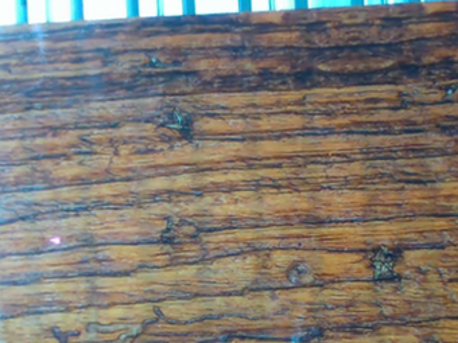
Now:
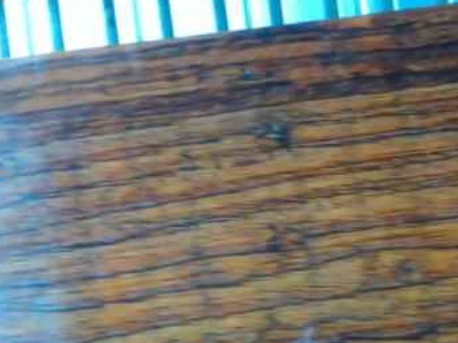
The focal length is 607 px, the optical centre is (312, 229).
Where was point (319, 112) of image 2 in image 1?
[224, 105]
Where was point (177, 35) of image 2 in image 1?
[86, 18]
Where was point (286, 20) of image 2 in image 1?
[197, 11]
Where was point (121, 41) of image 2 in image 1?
[30, 20]
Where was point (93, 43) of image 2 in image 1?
[2, 21]
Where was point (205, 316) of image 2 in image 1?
[89, 305]
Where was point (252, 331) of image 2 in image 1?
[136, 323]
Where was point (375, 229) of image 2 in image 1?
[271, 227]
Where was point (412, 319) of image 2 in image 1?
[300, 321]
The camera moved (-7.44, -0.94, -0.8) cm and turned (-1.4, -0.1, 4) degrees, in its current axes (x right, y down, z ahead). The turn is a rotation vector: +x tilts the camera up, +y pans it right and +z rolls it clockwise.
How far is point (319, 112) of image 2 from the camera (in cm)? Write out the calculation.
In image 1: (224, 105)
Lens distortion: small
Without the rotation = (224, 105) rotated by (1.4, 0.1, -4) degrees = (216, 96)
Parallax in x = 216 - 319 = -103 px
Pixels from centre = 216 - 312 = -96 px
Depth = (focal length × move right - pixels from centre × move ahead) / parallax = (607 × (-7.44) - (-96) × (-0.8)) / (-103) = (-4516.08 - 76.8) / (-103) = -4592.88 / (-103) = 44.6 cm
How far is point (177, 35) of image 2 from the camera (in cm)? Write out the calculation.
In image 1: (86, 18)
Lens distortion: small
Without the rotation = (86, 18) rotated by (1.4, 0.1, -4) degrees = (70, 18)
Parallax in x = 70 - 177 = -107 px
Pixels from centre = 70 - 312 = -242 px
Depth = (focal length × move right - pixels from centre × move ahead) / parallax = (607 × (-7.44) - (-242) × (-0.8)) / (-107) = (-4516.08 - 193.6) / (-107) = -4709.68 / (-107) = 44.0 cm
